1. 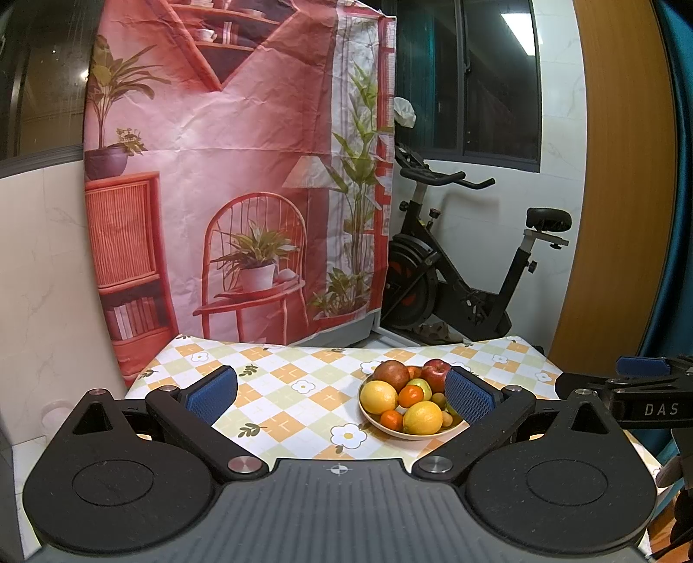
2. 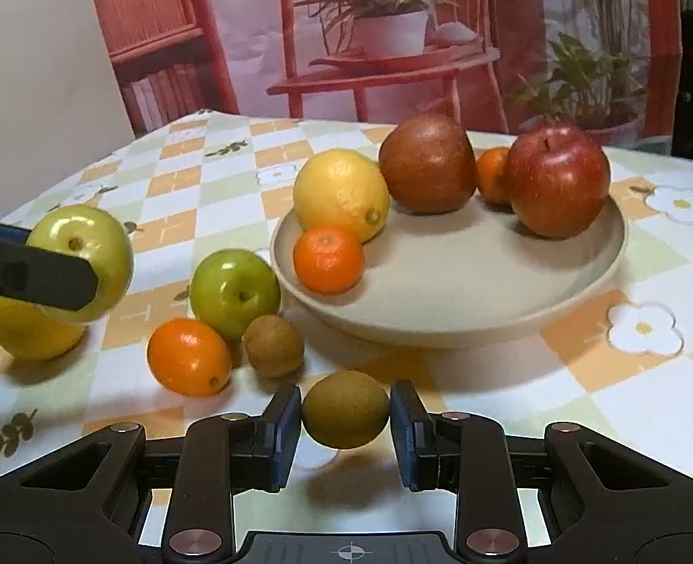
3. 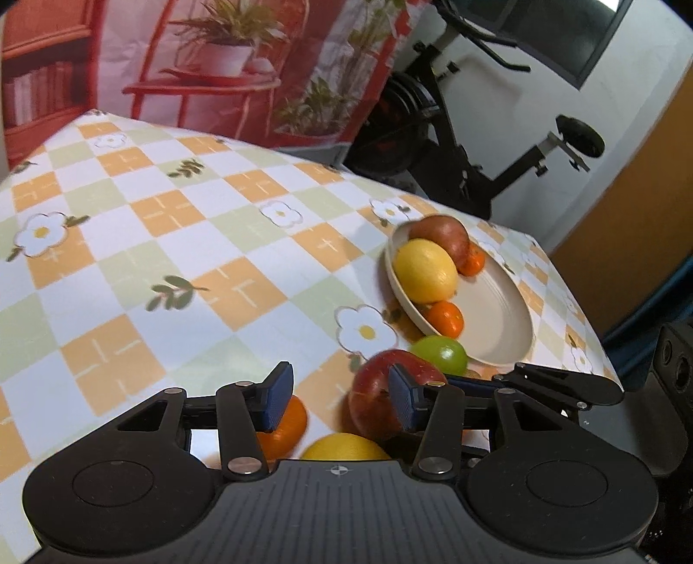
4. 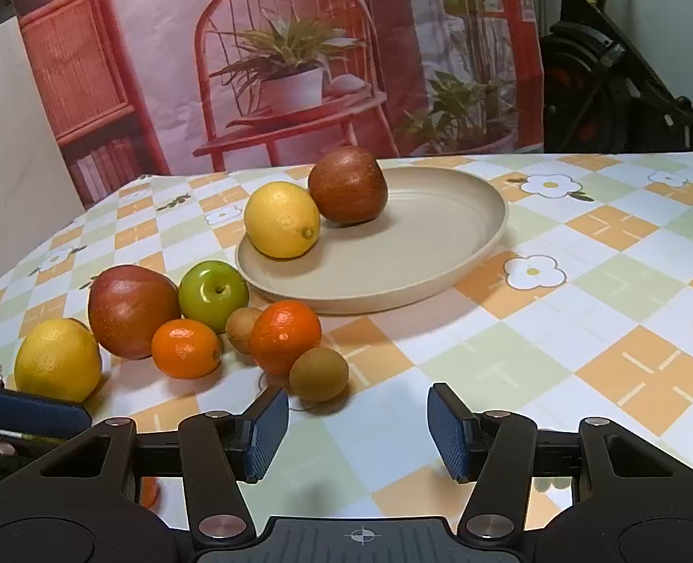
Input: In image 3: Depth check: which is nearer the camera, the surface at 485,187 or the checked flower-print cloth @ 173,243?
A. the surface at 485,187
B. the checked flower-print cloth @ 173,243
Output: B. the checked flower-print cloth @ 173,243
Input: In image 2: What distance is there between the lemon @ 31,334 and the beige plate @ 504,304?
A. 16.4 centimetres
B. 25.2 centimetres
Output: B. 25.2 centimetres
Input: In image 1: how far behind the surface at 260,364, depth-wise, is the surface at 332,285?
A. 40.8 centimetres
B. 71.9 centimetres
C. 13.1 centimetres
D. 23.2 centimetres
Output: B. 71.9 centimetres
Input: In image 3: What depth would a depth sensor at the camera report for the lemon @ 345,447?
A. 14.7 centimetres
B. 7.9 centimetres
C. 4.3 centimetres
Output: A. 14.7 centimetres
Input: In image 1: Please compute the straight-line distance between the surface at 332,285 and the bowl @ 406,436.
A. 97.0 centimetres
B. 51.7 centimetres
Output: A. 97.0 centimetres
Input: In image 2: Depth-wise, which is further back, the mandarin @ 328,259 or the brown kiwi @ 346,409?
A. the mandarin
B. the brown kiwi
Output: A. the mandarin
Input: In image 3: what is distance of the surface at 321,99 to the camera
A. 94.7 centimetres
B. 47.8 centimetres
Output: A. 94.7 centimetres
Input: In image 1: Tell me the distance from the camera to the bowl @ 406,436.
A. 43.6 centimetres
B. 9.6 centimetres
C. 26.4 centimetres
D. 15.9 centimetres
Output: A. 43.6 centimetres
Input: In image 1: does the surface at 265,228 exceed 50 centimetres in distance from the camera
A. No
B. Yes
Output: B. Yes
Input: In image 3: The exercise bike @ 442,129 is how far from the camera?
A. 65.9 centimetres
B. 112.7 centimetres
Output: B. 112.7 centimetres
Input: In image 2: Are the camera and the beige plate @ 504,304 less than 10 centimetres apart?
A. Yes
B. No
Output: B. No
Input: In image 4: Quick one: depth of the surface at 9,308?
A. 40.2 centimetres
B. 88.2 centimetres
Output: A. 40.2 centimetres
